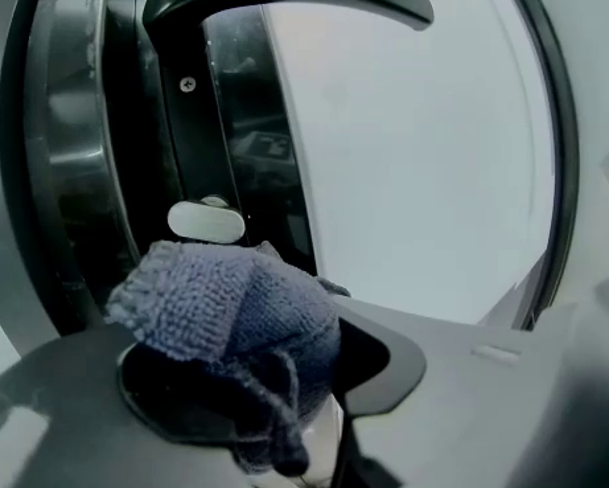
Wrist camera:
Of the spot at pixel (353, 220) and the spot at pixel (445, 237), the lower depth value goes to the spot at pixel (353, 220).
The camera's distance to the spot at pixel (356, 109) comes out to 113 millimetres.
From where the picture was taken, the spot at pixel (423, 246) is about 168 millimetres away.
Measured from the camera, the spot at pixel (389, 106) is 120 millimetres away.
As far as I can tell, the spot at pixel (332, 271) is 145 millimetres from the camera.
The spot at pixel (378, 203) and the spot at pixel (356, 109) are 66 millimetres apart.
